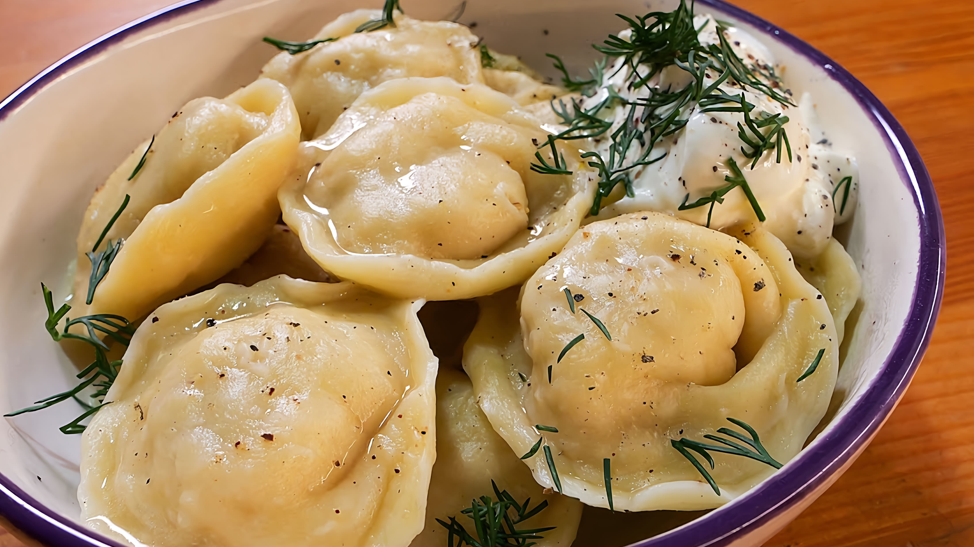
Tell me which of the dumpling at [657, 361] and pixel [923, 459] is more distant from the lens.
pixel [923, 459]
The dollop of sour cream at [721, 143] or pixel [328, 91]: which one is farther away from the camera?
pixel [328, 91]
What is the Euclidean distance between pixel [170, 218] and the dollop of sour cream at [721, 143] (metres)? Roughly is fine. Just the number.
0.08
How far into the scene is pixel [563, 300], counting from the camera (metres)? Roughly is fine. Just the number.
0.13
Say the depth of pixel [170, 218]. Give it in metres. Roughly is fine. Just the number.
0.15
